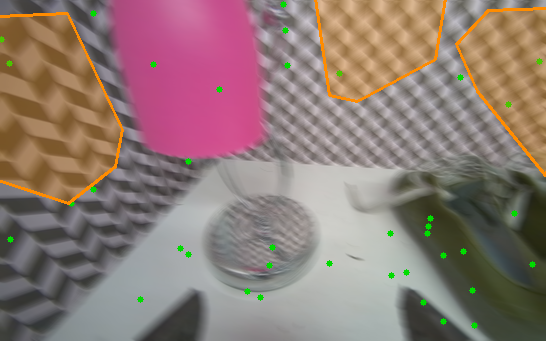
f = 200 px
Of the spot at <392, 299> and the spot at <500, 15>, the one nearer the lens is the spot at <392, 299>.
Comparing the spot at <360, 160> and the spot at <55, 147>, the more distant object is the spot at <360, 160>.
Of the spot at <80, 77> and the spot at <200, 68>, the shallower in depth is the spot at <200, 68>.
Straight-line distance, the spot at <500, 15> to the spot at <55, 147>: 70.1 cm.
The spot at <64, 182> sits 27.5 cm from the camera.
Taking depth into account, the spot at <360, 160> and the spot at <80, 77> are 52.3 cm apart.
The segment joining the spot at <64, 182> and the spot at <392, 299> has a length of 41.9 cm.
